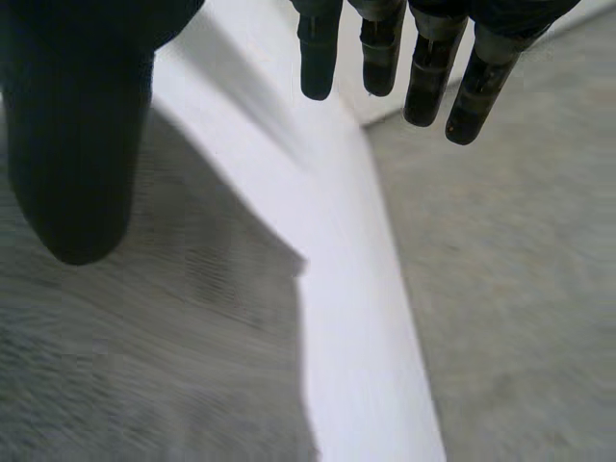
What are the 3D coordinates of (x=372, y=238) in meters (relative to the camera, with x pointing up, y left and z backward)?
(-0.017, -0.113, -0.628)

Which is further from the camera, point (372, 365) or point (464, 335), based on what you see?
point (464, 335)

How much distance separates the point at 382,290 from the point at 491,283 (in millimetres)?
194

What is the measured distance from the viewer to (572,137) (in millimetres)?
646

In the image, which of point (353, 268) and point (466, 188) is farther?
point (466, 188)

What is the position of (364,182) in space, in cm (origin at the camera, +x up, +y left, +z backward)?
(8.6, -11.3, -71.9)

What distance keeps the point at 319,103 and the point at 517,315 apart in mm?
464

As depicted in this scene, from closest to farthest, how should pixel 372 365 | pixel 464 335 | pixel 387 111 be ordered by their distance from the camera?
pixel 372 365
pixel 464 335
pixel 387 111

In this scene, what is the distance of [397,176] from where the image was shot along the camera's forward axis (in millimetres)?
805

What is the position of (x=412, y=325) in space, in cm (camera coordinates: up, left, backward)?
(-16.8, -18.5, -65.0)

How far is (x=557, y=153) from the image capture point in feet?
2.12

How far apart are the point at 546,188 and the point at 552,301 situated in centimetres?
19.4

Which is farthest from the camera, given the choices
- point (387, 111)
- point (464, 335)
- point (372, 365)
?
point (387, 111)

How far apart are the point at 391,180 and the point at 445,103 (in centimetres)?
20.3

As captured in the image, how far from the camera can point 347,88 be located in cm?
79.3

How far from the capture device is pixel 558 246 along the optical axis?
1.934 ft

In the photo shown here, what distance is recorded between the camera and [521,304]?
1.921ft

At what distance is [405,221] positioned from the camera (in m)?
0.75

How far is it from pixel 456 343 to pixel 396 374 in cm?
17.3

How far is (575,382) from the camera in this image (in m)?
0.51

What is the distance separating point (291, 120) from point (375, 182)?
1.150 ft

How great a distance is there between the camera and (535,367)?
544mm
